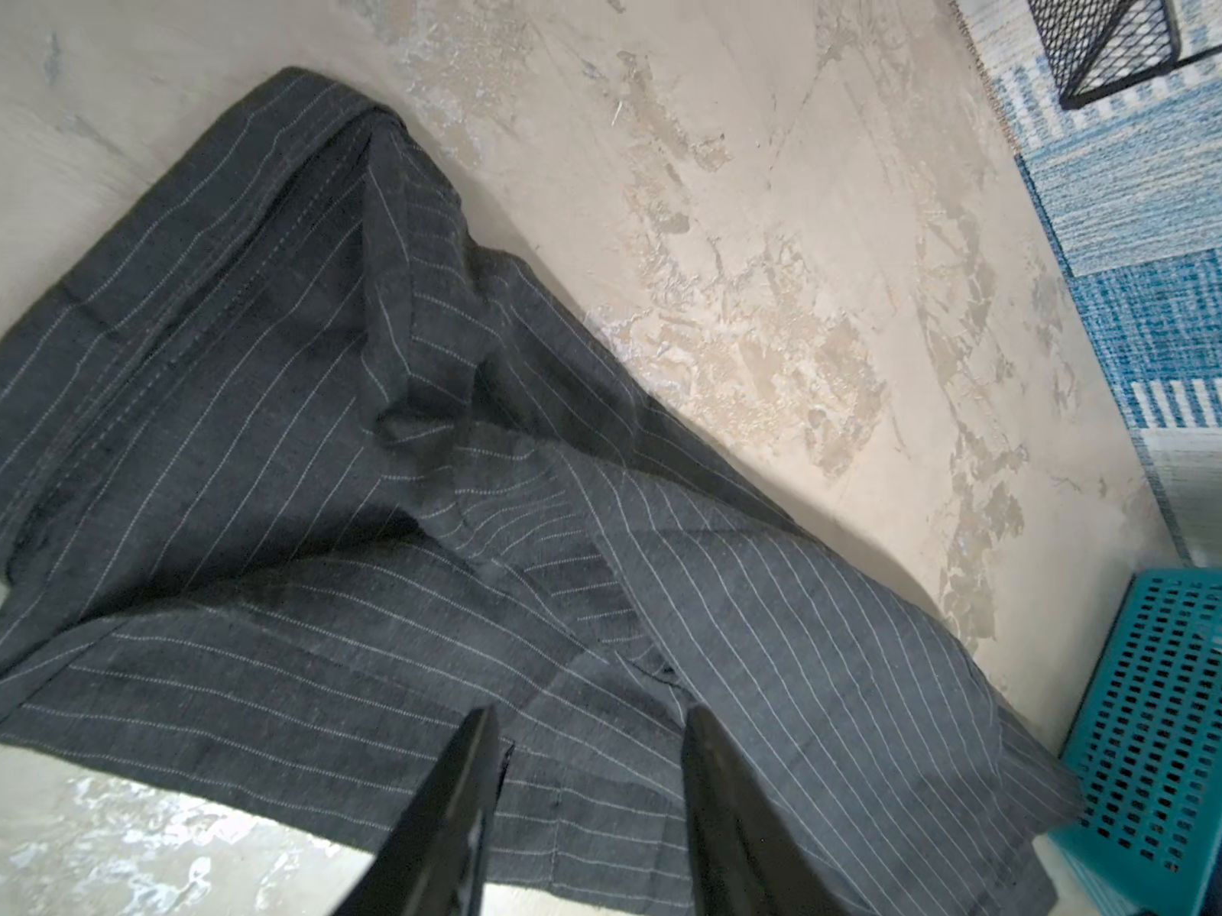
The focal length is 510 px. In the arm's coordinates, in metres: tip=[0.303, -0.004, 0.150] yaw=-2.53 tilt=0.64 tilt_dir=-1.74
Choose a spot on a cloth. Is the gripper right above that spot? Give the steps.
Cloth: pixel (332, 501)
Where the gripper would land: (450, 584)
Error right in the picture ≈ -0.038 m
Error up in the picture ≈ 0.030 m
Picture right, in the arm's axes = (cos(yaw), sin(yaw)) = (cos(-2.53), sin(-2.53)) = (-0.819, -0.574)
Picture up, in the arm's axes = (-sin(yaw), cos(yaw)) = (0.574, -0.819)
Move = error right * picture right + error up * picture up = -0.038 * (-0.819, -0.574) + 0.030 * (0.574, -0.819) = (0.048, -0.003) m
New position = tip + move = (0.303, -0.004) + (0.048, -0.003) = (0.351, -0.007) m
Distance to move = sqrt(0.048^2 + (-0.003)^2) = 0.048 m
Lined up (within 0.02 m)? 0.048 >= 0.02, so no
